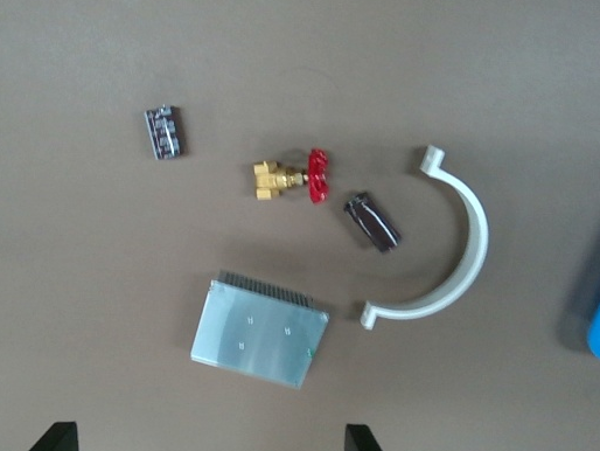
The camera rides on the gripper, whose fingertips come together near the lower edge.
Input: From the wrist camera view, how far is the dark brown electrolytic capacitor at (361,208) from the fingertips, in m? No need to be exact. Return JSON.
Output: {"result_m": 0.34}
